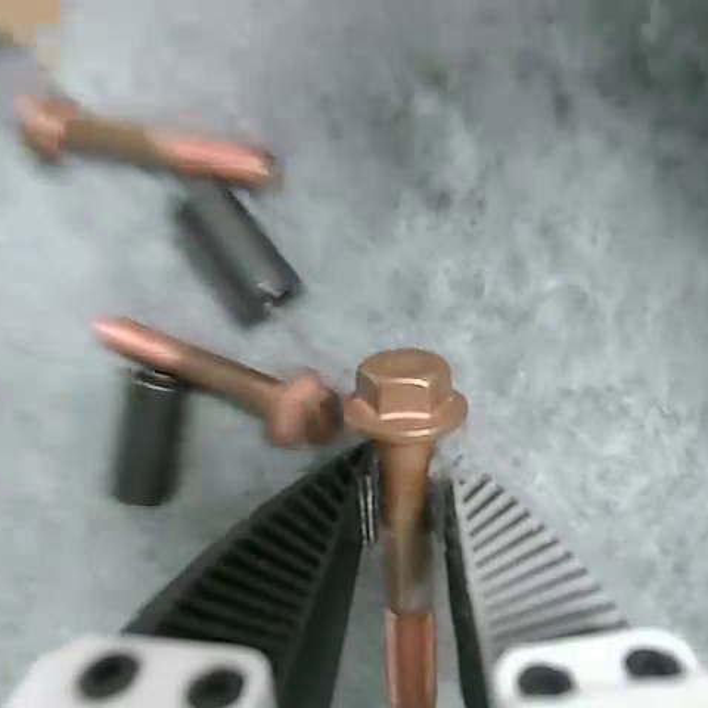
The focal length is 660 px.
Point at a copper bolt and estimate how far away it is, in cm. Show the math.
Location: (55, 126)
Endpoints: (20, 125), (274, 159)
Apparent size = sqrt((274 - 20)**2 + (159 - 125)**2) = 256 px
True size ~ 7.0 cm
Depth = focal length * true size / apparent size = 660 * 7.0 / 256 = 18.0 cm
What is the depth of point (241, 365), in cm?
17.4
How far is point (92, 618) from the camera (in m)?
0.20
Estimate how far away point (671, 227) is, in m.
0.14
